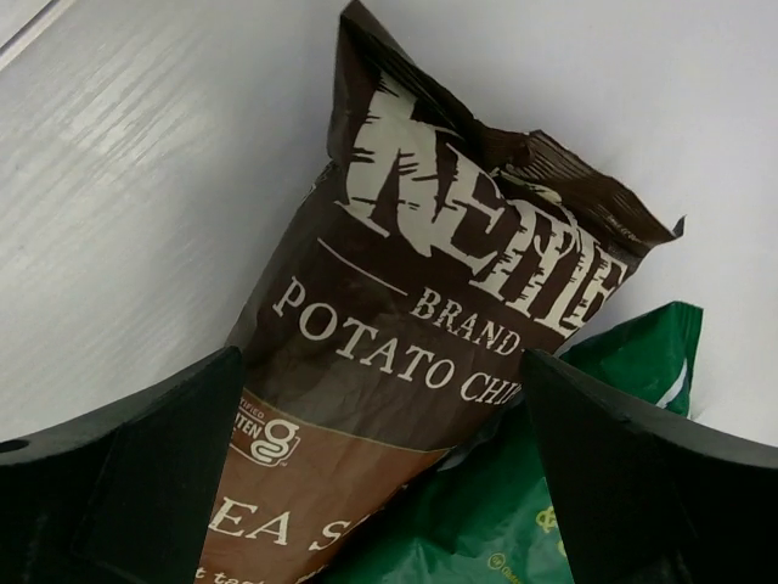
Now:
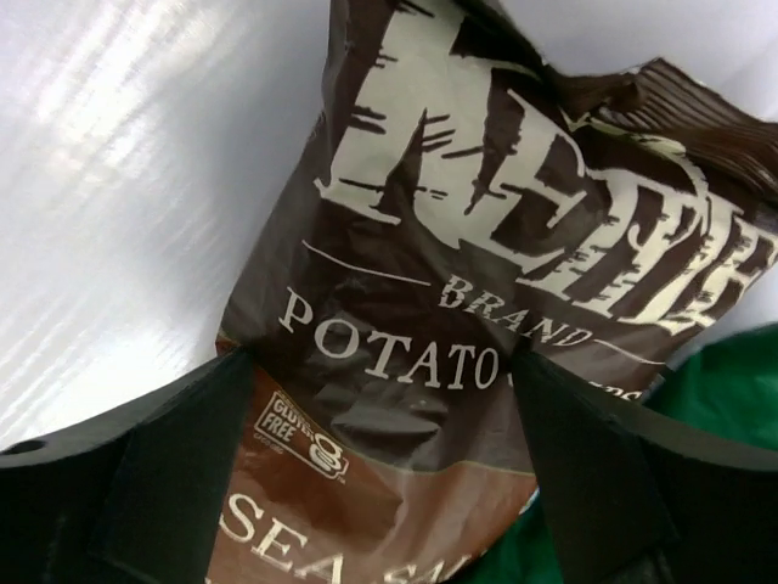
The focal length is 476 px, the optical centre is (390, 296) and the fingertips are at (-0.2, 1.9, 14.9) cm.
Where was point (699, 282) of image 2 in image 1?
[580, 292]
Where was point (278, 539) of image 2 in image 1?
[230, 513]
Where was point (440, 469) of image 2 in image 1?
[386, 442]
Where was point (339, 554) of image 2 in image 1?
[286, 513]
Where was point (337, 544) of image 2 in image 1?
[285, 505]
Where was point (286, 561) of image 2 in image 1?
[237, 530]
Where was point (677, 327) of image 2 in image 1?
[568, 333]
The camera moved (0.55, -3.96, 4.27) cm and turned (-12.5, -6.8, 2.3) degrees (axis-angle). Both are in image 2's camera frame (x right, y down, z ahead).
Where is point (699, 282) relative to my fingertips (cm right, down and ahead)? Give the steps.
In image 1: (580, 292)
Lens distortion: small
Without the rotation = (580, 292) rotated by (12.5, 6.8, -2.3) degrees = (653, 173)
Disparity in y = 173 − 282 = -109 px
Pixels from centre = 173 − 296 = -123 px
Depth = (focal length × move down − pixels from centre × move ahead) ÷ disparity = (476 × (-3.96) − (-123) × 4.27) ÷ (-109) = (-1884.96 − (-525.21)) ÷ (-109) = -1359.75 ÷ (-109) = 12.5 cm
Right of the camera = (x − centre x) × depth ÷ focal length = (699 − 390) × 12.5 ÷ 476 = 8.1 cm
Down from the camera = (y − centre y) × depth ÷ focal length = (282 − 296) × 12.5 ÷ 476 = -0.4 cm
Offset = (right, down, depth) − fingertips = (8.1, -0.4, 12.5) − (-0.2, 1.9, 14.9) = (8.3, -2.3, -2.4) cm
Between the fingers? no
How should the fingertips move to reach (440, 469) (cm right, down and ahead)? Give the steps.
In image 1: (386, 442)
Lens distortion: small
Without the rotation = (386, 442) rotated by (12.5, 6.8, -2.3) degrees = (446, 333)
Disparity in y = 333 − 469 = -136 px
Pixels from centre = 333 − 296 = 37 px
Depth = (focal length × move down − pixels from centre × move ahead) ÷ disparity = (476 × (-3.96) − 37 × 4.27) ÷ (-136) = (-1884.96 − 157.99) ÷ (-136) = -2042.95 ÷ (-136) = 15.0 cm
Right of the camera = (x − centre x) × depth ÷ focal length = (440 − 390) × 15.0 ÷ 476 = 1.6 cm
Down from the camera = (y − centre y) × depth ÷ focal length = (469 − 296) × 15.0 ÷ 476 = 5.5 cm
Offset = (right, down, depth) − fingertips = (1.6, 5.5, 15.0) − (-0.2, 1.9, 14.9) = (1.8, 3.6, 0.1) cm
Between the fingers? no
